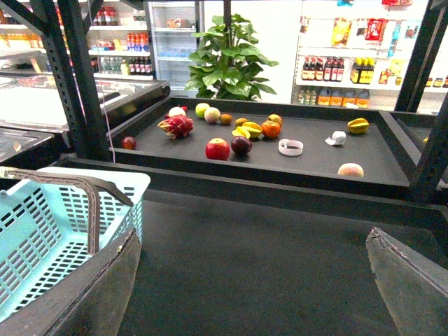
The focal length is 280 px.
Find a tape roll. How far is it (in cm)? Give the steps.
Location: (290, 147)
Edges: (278, 146), (303, 150)
Size in the image = √((303 − 278)² + (150 − 146)²) = 25 px
Actual size ≈ 9.7 cm
Distance = focal length × actual size ÷ size in the image = 280 × 9.7 ÷ 25 = 108.6 cm
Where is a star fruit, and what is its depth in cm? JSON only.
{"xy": [359, 126], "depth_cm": 121.7}
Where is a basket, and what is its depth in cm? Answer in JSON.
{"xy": [41, 231], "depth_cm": 64.2}
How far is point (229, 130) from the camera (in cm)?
127.1
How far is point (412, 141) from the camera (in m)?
1.056
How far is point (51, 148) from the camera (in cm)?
95.7
